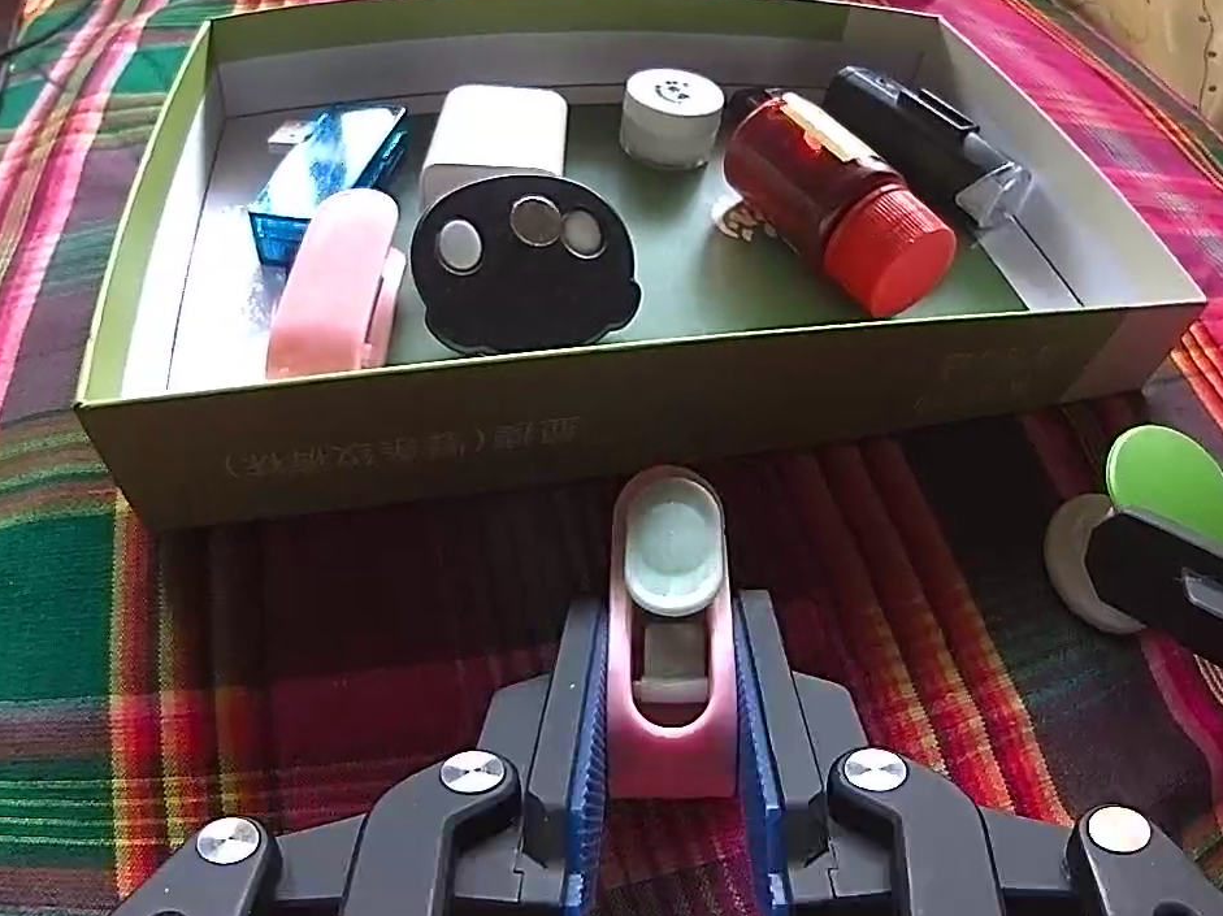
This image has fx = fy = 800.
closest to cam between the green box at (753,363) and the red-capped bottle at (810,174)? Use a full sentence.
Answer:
Comparing how far the green box at (753,363) and the red-capped bottle at (810,174) are from the camera, the nearer is the green box.
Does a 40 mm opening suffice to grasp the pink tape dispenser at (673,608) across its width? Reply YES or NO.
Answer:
YES
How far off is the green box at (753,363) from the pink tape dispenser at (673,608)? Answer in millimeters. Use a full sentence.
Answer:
The vector from the pink tape dispenser at (673,608) to the green box at (753,363) has a length of 44 mm.
